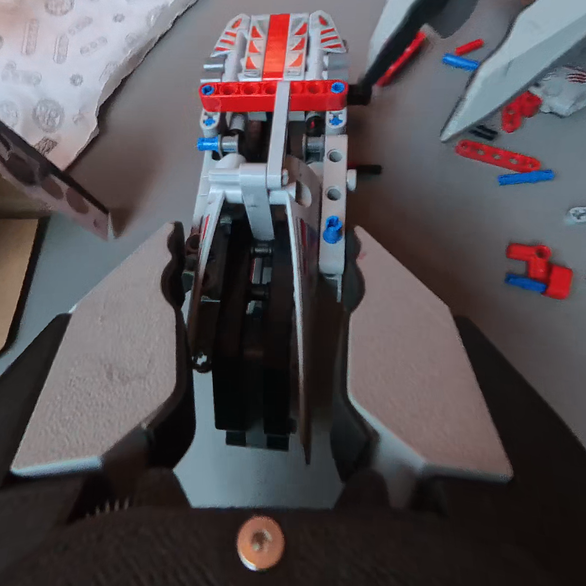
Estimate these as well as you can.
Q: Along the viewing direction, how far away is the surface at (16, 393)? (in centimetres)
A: 7.1 cm
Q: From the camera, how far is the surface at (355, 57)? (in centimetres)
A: 23.4 cm
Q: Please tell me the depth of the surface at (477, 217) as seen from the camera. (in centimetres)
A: 20.1 cm
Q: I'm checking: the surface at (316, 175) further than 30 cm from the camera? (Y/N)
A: N
